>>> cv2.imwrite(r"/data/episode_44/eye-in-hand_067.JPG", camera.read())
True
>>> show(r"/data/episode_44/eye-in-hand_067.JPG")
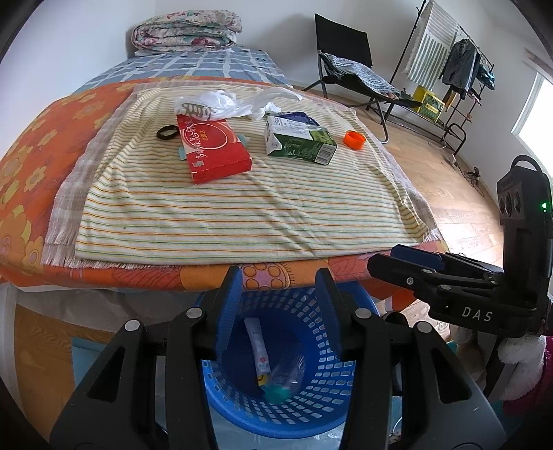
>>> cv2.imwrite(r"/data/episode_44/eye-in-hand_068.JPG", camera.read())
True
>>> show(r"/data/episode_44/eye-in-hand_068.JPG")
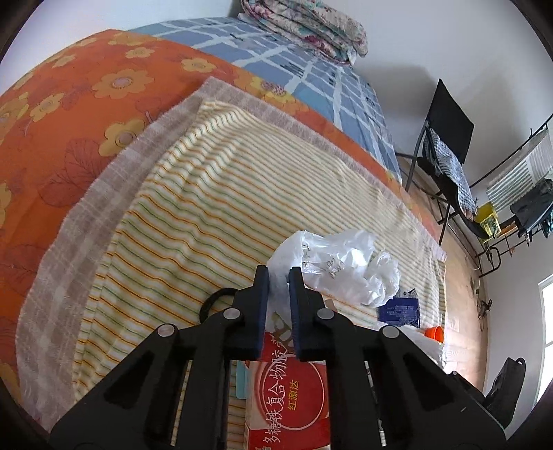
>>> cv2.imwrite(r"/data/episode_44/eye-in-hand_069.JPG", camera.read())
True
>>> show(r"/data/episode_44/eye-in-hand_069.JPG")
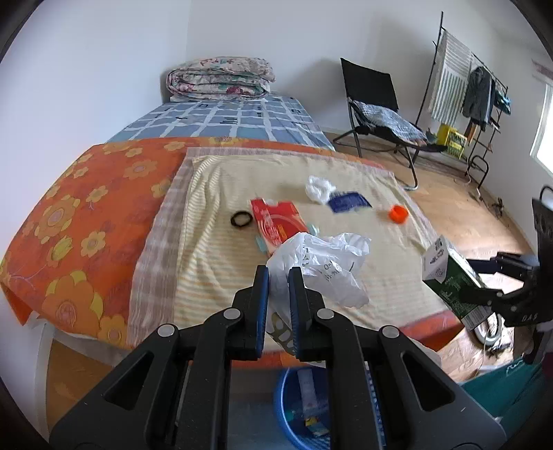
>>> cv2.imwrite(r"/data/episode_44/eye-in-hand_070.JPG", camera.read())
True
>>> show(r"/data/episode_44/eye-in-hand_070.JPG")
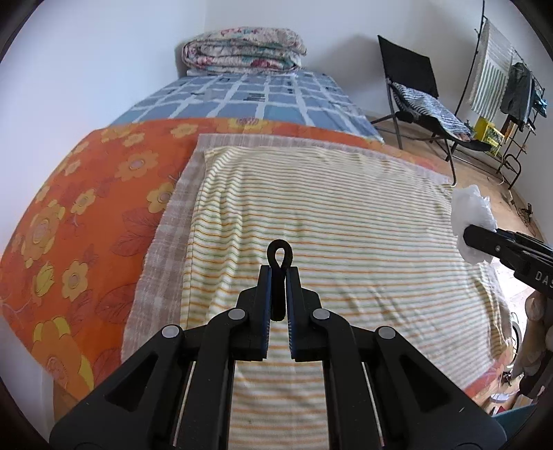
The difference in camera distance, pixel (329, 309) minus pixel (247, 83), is -683 millimetres.
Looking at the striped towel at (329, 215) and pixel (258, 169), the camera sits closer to the striped towel at (329, 215).
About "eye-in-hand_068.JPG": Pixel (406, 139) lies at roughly 1477 millimetres from the camera.
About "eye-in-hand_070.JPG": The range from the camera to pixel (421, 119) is 792 millimetres.
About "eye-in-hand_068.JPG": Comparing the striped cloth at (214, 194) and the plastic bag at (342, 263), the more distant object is the striped cloth.
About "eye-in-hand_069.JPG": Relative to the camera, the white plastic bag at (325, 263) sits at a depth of 149 millimetres.
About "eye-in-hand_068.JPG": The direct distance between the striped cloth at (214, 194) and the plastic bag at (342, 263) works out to 129 millimetres.
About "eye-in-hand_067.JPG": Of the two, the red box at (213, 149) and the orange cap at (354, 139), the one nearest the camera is the red box.
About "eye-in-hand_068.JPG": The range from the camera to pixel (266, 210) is 214 millimetres.
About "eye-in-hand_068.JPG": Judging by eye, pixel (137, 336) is 108 millimetres from the camera.
